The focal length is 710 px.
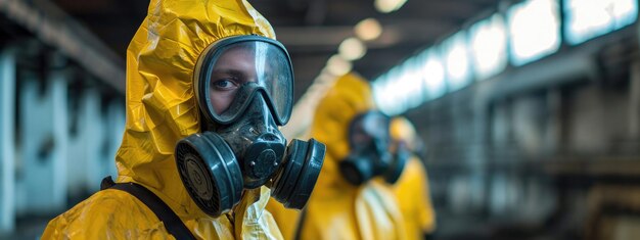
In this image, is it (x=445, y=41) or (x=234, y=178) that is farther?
(x=445, y=41)

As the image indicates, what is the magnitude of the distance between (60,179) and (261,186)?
29.7ft

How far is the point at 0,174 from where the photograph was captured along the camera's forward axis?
7422mm

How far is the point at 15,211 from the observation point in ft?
31.4

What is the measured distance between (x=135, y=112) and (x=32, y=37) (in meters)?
6.52

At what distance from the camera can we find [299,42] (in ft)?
48.4

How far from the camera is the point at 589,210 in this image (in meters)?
8.26

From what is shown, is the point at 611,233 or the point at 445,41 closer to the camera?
the point at 611,233

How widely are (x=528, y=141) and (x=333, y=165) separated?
7.76 meters

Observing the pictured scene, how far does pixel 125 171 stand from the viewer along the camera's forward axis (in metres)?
1.80

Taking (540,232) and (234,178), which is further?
(540,232)

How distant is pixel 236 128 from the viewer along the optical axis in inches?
67.2

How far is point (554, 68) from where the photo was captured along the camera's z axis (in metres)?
9.55

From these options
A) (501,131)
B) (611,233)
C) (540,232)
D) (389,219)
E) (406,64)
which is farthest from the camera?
(406,64)

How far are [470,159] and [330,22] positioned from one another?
3988 millimetres

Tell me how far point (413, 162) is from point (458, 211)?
29.7 feet

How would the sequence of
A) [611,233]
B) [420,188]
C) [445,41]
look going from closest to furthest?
[420,188] < [611,233] < [445,41]

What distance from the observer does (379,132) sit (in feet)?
13.5

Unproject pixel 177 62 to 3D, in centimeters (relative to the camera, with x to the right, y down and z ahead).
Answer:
(-35, -14, 172)

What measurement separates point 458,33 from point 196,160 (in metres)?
14.2

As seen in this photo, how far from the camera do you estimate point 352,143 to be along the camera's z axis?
13.4 ft

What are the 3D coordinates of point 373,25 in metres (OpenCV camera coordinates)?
(1.06, -1.88, 13.95)

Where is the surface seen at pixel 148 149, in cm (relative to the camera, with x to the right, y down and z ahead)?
(-42, 7, 173)
